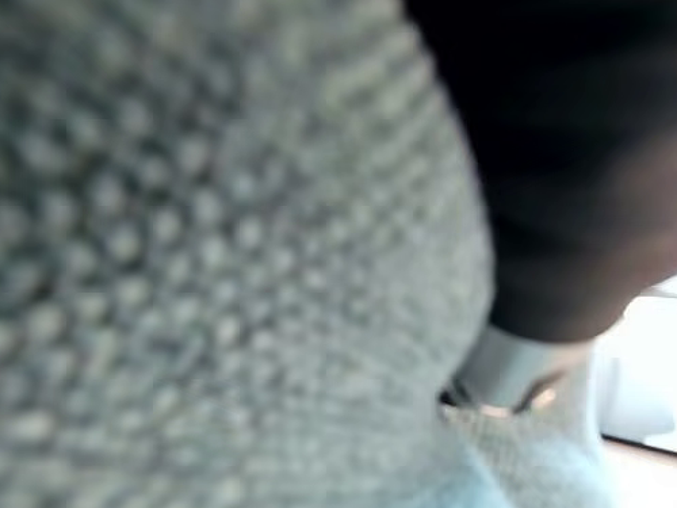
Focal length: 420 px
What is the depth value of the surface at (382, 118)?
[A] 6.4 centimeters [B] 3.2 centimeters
[A] 6.4 centimeters

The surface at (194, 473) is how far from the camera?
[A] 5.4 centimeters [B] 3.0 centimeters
[A] 5.4 centimeters

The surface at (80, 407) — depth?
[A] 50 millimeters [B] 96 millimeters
[A] 50 millimeters

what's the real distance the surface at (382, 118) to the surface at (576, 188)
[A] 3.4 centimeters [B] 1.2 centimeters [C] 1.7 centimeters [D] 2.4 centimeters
[A] 3.4 centimeters

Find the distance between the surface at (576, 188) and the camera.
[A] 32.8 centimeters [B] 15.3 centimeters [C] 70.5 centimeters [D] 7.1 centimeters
[D] 7.1 centimeters

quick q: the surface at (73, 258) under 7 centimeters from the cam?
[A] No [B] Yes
[B] Yes

